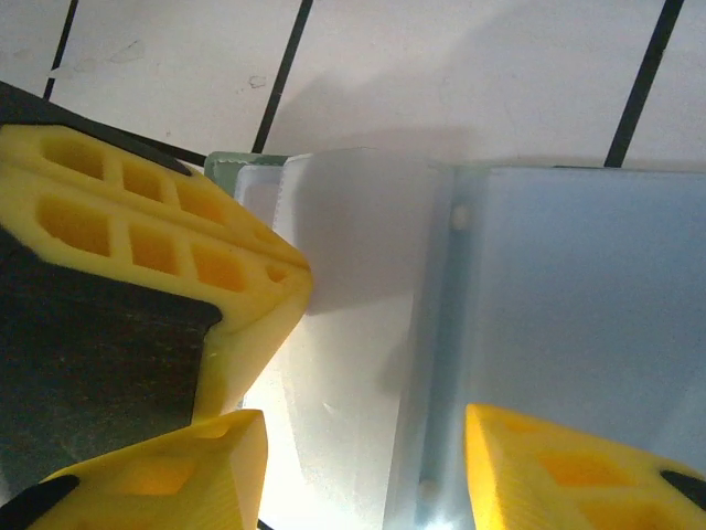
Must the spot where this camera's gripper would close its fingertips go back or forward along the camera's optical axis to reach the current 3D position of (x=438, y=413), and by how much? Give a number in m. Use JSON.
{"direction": "forward", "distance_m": 0.020}

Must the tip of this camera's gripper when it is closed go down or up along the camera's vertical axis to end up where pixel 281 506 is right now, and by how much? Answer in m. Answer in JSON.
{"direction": "down", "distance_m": 0.037}

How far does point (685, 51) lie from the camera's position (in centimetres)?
10.5

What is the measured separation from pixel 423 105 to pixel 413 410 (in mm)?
84

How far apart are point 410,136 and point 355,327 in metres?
0.057

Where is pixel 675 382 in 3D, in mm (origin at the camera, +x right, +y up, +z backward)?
(76, -27, -102)

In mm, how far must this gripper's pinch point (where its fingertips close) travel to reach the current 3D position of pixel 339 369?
21

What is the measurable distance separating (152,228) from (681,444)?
0.124m

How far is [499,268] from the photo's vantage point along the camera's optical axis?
11.2 cm

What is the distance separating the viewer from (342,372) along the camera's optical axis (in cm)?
11.1

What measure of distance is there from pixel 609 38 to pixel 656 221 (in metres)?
0.049

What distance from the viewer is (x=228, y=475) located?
71 millimetres

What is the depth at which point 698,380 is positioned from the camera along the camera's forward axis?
100mm

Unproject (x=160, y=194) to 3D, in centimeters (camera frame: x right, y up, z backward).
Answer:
(-3.8, 1.5, -8.6)

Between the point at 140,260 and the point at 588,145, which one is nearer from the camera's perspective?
the point at 140,260

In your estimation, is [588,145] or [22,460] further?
[588,145]

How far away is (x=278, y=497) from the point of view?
0.131 m

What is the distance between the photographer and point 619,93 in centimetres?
10.9

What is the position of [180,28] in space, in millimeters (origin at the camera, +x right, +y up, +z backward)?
(-61, 85, -152)

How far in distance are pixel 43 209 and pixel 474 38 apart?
0.113 metres

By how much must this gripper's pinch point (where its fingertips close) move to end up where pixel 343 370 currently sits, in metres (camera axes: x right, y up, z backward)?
(-0.004, 0.009, -0.018)

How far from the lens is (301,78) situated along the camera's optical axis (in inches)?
5.38

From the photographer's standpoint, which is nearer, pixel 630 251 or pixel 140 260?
pixel 140 260

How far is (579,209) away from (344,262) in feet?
0.199

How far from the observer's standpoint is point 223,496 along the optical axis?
0.225 feet
